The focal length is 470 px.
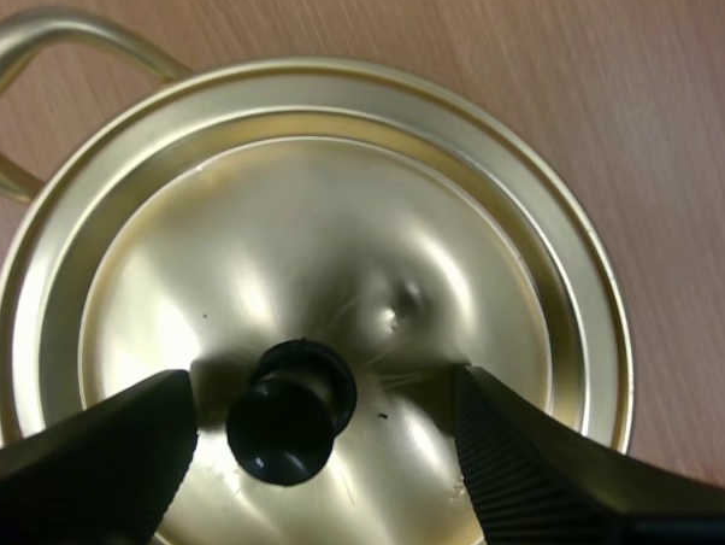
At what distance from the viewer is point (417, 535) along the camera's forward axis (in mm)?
134

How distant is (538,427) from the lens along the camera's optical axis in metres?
0.081

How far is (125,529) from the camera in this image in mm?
91

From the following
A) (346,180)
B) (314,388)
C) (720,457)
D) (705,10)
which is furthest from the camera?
(720,457)

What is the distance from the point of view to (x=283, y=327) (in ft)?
0.422

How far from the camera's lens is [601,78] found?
0.174 metres

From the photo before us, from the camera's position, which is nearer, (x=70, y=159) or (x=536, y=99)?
(x=70, y=159)

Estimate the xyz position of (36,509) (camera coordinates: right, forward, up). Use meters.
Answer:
(-0.047, 0.069, -0.034)

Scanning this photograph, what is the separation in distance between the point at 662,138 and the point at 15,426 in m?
0.236

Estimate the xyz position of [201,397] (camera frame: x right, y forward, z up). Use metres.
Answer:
(-0.046, 0.134, -0.035)

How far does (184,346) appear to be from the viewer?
0.436 ft

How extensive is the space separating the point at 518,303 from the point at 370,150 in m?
0.056

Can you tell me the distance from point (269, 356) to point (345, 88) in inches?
2.80

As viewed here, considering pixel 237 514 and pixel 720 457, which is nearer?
pixel 237 514

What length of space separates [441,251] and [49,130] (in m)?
0.175

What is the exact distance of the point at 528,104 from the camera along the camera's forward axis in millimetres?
177

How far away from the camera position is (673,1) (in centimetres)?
16.8

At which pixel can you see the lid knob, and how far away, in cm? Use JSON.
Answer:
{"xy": [290, 415], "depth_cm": 9.8}
